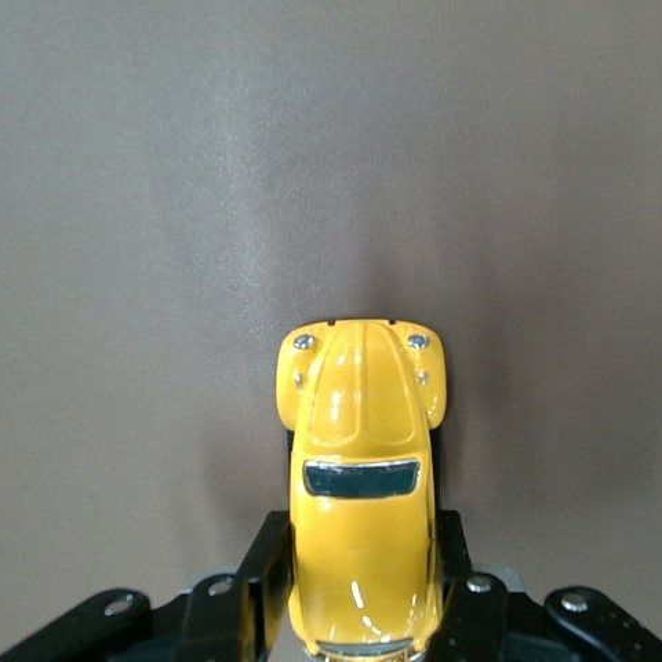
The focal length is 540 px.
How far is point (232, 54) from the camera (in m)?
0.150
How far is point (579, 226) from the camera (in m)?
0.159
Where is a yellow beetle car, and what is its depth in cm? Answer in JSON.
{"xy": [362, 483], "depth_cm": 13.3}
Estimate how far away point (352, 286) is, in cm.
16.0
